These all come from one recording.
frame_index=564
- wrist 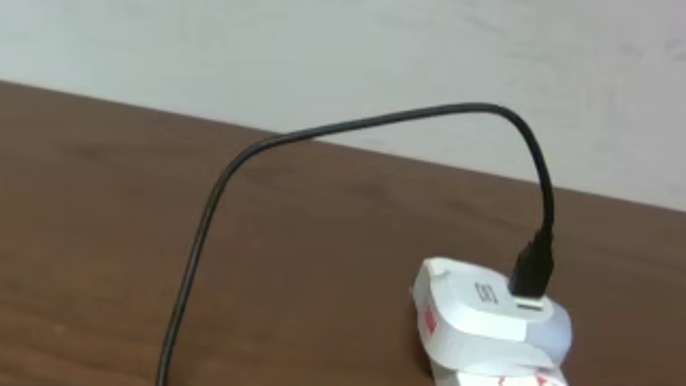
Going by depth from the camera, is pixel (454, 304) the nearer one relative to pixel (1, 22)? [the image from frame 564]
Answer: Yes
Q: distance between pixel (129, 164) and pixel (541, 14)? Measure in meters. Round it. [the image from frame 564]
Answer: 0.36 m
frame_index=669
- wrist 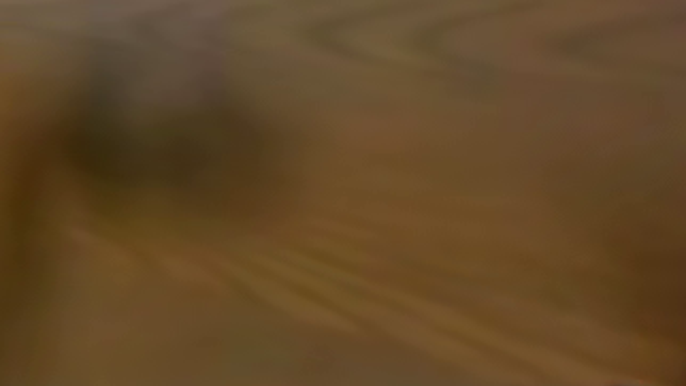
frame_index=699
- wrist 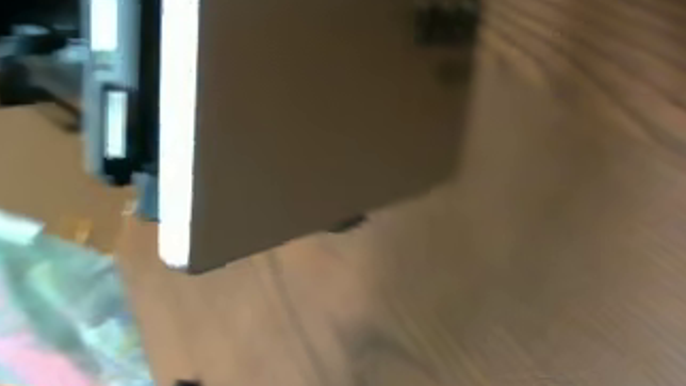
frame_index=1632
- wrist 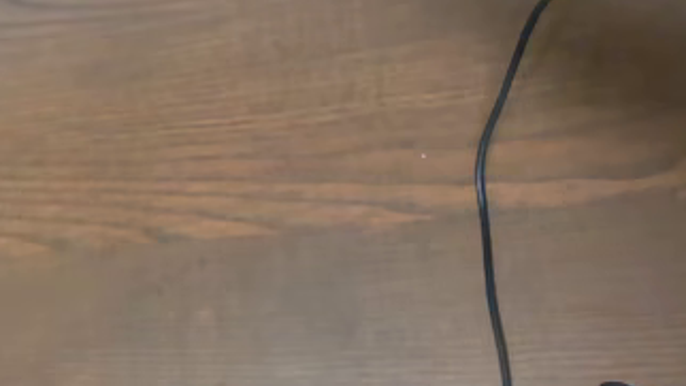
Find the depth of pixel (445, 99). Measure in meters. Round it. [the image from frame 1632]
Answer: 0.49 m
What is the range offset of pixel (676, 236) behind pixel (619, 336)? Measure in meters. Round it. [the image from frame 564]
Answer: 0.17 m
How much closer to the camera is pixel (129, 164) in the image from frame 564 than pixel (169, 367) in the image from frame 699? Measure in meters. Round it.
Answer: 0.19 m
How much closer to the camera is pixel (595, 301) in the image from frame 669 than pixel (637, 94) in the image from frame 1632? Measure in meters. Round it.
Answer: 0.07 m
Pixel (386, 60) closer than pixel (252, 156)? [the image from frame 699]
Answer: No
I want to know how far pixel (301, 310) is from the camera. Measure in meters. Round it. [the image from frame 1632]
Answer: 0.47 m
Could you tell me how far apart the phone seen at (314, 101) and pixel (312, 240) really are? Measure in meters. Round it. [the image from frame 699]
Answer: 0.40 m
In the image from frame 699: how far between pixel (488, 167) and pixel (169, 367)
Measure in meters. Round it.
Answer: 0.41 m
